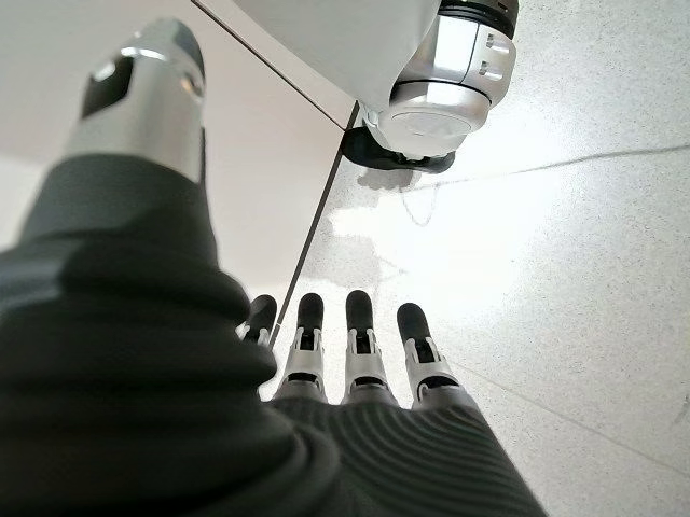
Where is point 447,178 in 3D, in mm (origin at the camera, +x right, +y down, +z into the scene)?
(207, -101, 563)

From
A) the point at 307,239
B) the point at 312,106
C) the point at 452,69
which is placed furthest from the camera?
the point at 307,239

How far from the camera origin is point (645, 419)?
1.621 ft

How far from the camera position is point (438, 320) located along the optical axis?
0.58 metres

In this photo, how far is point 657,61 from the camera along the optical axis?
475 mm

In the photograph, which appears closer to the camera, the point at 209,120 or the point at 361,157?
the point at 209,120

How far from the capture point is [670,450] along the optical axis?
0.49 meters

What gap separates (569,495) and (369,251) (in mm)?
478

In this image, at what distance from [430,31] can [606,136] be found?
41.9 cm

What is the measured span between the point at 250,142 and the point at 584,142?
0.49m

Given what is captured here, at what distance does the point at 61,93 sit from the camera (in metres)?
0.17

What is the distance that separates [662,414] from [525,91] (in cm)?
50.3

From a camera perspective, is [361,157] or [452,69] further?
[361,157]

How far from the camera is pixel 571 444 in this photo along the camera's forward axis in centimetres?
52.6

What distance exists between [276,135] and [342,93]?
0.503 feet

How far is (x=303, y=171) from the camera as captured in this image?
0.46 metres

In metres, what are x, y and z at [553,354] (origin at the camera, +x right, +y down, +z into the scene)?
(0.353, 0.177, 0.531)

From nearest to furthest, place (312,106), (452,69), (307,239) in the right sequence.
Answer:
(452,69) → (312,106) → (307,239)

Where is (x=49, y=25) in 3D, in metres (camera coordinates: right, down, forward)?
(-0.119, -0.094, 0.151)

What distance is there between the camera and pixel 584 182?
51.1cm

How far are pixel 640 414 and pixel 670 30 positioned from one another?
53.5cm

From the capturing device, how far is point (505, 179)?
0.54 meters

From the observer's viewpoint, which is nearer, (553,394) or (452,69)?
(452,69)
